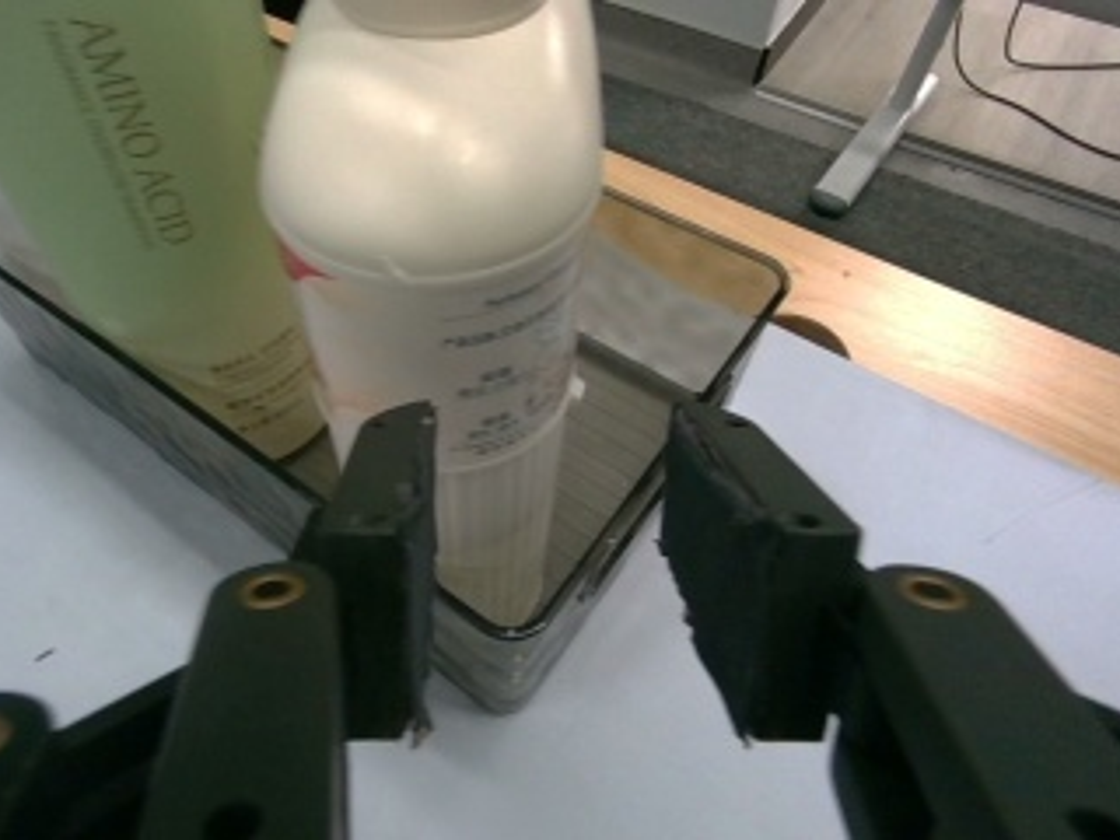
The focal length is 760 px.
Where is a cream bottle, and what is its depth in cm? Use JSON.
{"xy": [446, 264], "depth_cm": 10.8}
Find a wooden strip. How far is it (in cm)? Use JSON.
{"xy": [971, 376], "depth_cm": 33.7}
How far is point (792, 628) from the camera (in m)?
0.074
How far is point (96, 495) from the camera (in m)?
0.283
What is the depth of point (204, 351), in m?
0.227
